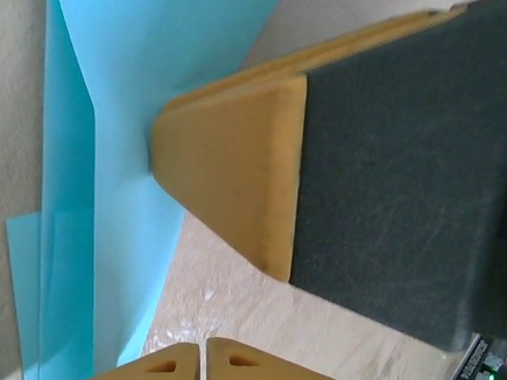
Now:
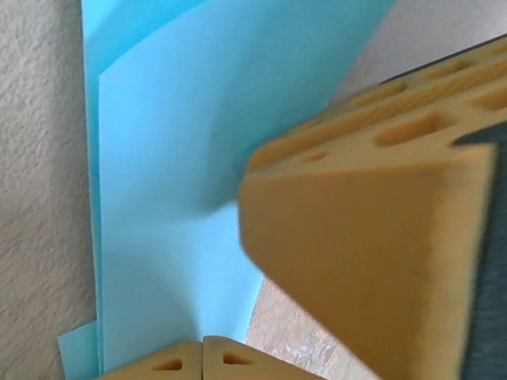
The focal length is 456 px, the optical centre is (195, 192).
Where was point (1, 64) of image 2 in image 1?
out of view
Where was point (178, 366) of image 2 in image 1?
on the gripper
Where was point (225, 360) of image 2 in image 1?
on the gripper
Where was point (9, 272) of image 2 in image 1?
out of view
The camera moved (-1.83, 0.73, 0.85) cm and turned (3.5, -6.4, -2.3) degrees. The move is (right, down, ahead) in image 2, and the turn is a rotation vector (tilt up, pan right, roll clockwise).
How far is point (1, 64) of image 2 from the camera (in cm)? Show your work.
Same point in image 1: out of view, so can't triangulate
Estimated depth ≈ 6.3 cm
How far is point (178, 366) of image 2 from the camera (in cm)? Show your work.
Same point in image 1: it moves with the camera, so can't triangulate
Estimated depth ≈ 8.1 cm
